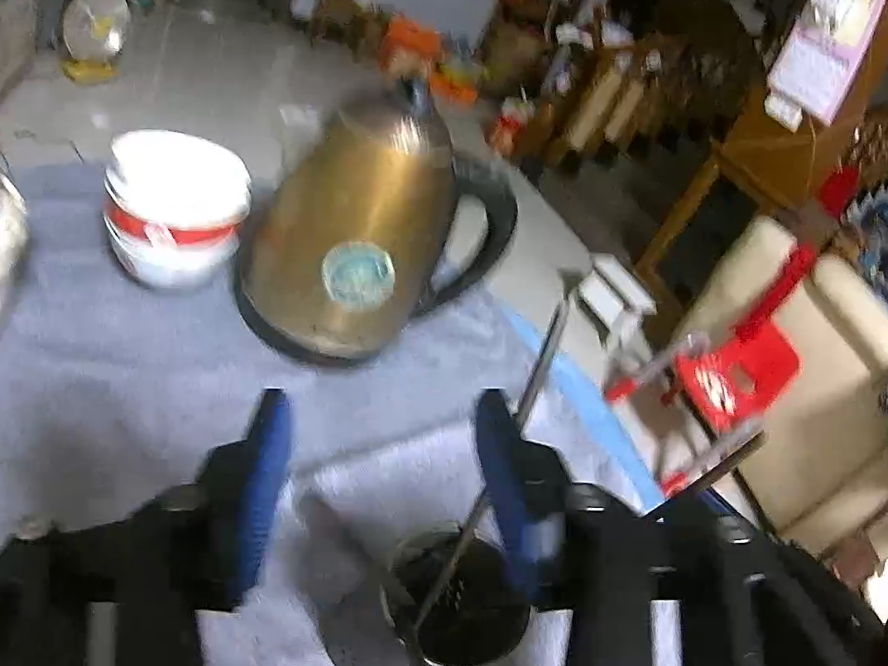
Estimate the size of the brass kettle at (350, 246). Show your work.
Actual size ≈ 21.9 cm
Edges: (255, 331), (456, 153)
Size in pixels = √((456 - 255)² + (331 - 153)²) = 268 px
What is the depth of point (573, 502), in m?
0.08
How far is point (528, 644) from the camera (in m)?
0.28
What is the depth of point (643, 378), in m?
1.49
